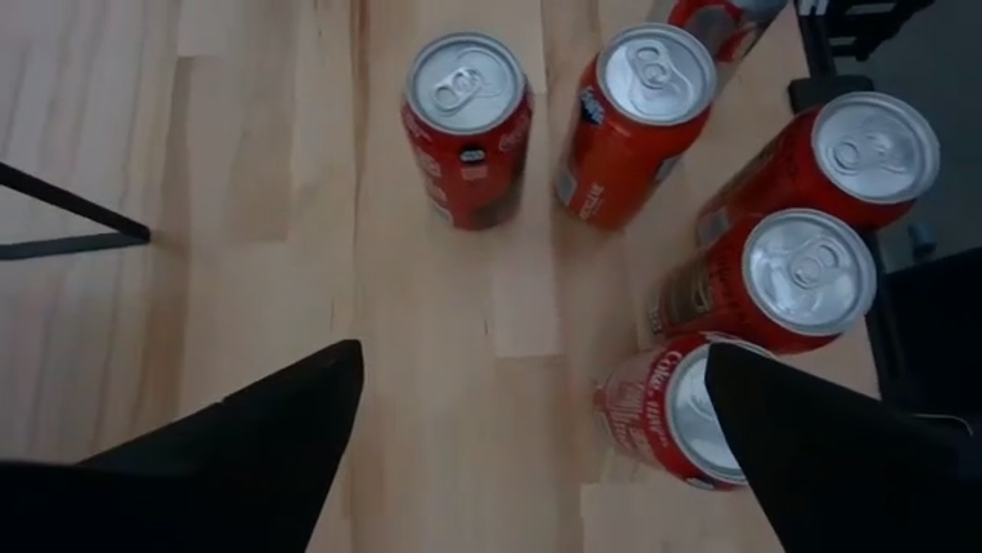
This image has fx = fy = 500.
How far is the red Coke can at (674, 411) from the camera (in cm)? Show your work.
True size ≈ 5.6 cm
Edges: (663, 467), (690, 333)
Size in pixels = √((690 − 663)² + (467 − 333)²) = 137 px
Distance from the camera = focal length × true size ÷ size in pixels = 500 × 5.6 ÷ 137 = 20.4 cm
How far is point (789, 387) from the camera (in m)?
0.082
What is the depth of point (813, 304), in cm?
20.3
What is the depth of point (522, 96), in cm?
22.7
